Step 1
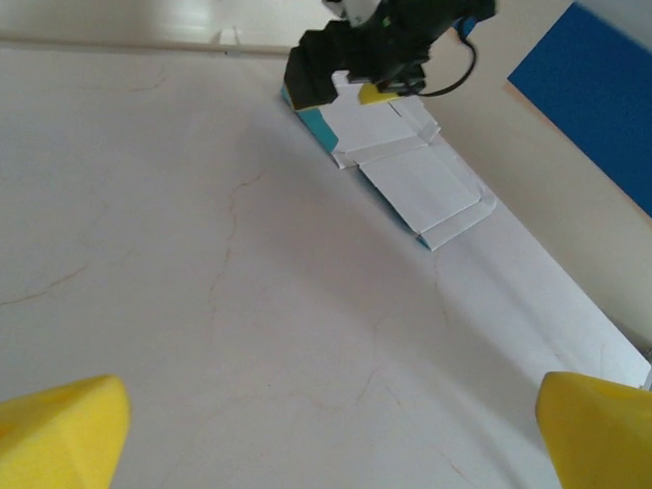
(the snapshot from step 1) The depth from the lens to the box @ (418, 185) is 24.2 inches.
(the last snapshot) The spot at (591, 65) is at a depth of 24.6 inches.
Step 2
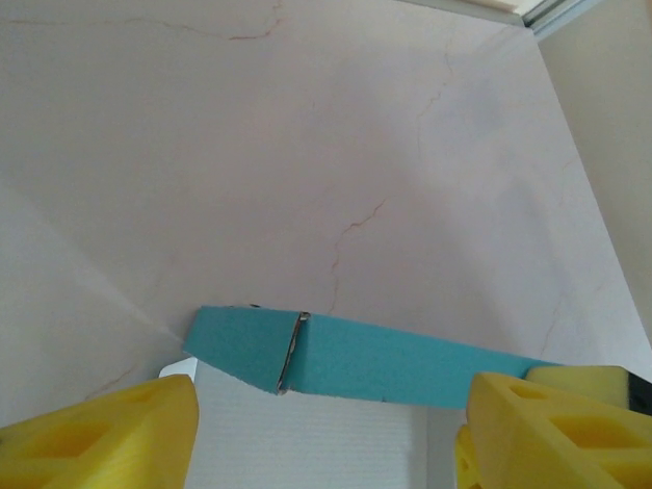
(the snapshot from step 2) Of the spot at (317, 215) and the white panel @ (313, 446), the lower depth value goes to the white panel @ (313, 446).
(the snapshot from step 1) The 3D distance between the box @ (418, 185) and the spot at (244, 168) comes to 10.7 inches.
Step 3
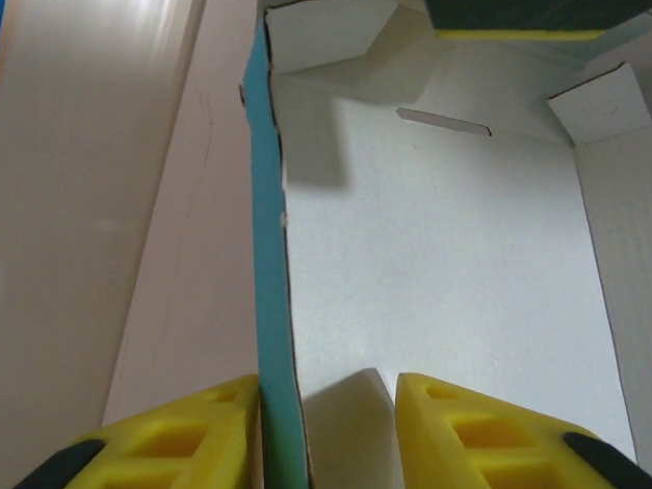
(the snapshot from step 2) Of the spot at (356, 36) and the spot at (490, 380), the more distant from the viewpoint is the spot at (356, 36).
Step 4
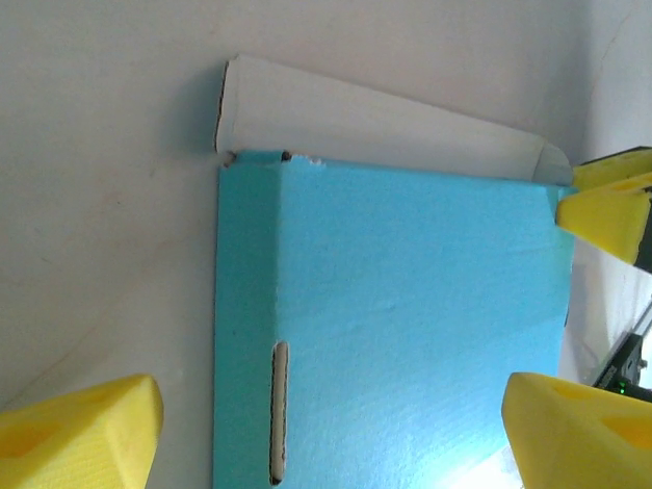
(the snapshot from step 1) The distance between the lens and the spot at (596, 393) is 3.1 inches.
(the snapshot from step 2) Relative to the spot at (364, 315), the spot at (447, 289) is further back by 2.3 inches.
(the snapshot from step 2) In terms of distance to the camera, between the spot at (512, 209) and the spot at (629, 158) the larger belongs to the spot at (629, 158).
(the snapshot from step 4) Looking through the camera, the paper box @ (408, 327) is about 5.3 inches away.
